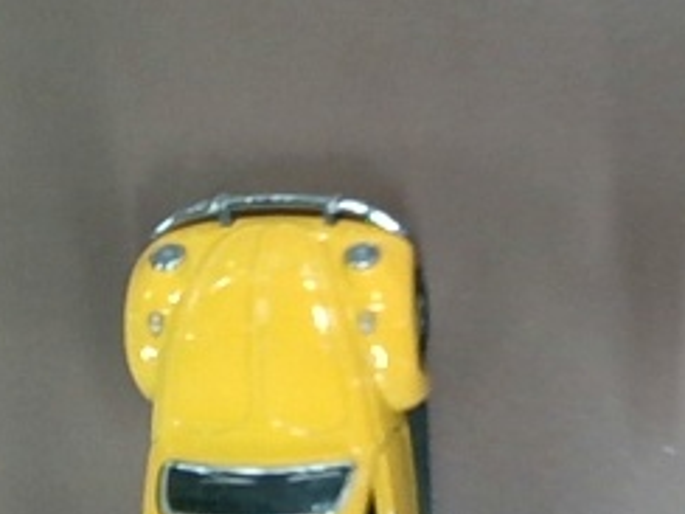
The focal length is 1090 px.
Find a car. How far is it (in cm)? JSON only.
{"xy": [279, 313], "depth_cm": 16.0}
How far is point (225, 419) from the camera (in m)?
0.16
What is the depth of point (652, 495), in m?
0.19
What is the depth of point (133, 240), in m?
0.18
